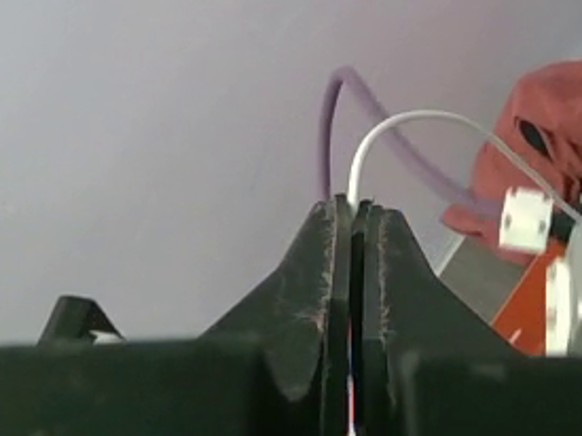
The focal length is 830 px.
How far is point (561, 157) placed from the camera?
29.85 inches

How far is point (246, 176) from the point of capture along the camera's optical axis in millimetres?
882

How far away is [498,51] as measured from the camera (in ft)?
3.07

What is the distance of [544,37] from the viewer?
0.95 metres

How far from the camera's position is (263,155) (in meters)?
0.88

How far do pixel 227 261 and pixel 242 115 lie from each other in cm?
16.0

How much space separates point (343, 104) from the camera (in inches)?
35.02

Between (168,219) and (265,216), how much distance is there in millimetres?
105

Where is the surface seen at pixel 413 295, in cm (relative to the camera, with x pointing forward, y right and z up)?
(9.7, 1.4, -0.9)

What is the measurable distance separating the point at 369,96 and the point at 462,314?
31.52 inches

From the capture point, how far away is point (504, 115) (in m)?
0.89

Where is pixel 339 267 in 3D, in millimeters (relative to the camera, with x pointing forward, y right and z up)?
(107, 6, -6)

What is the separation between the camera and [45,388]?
3.5 cm

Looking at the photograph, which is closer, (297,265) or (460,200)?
(297,265)

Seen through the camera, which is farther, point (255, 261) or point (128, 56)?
point (255, 261)

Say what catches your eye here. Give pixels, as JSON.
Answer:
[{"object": "white cable", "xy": [405, 117]}]

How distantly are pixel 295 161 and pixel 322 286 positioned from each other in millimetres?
798
